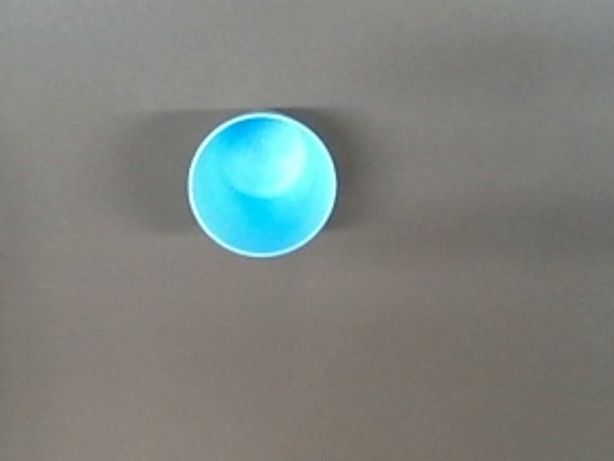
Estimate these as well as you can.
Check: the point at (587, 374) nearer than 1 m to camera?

Yes.

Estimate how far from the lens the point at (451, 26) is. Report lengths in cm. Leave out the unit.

49.2

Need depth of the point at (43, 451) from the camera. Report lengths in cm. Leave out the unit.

56.2

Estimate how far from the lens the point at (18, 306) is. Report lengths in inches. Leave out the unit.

20.8

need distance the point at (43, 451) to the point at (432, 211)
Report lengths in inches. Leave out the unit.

12.4

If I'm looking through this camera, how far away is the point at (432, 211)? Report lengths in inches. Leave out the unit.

20.7

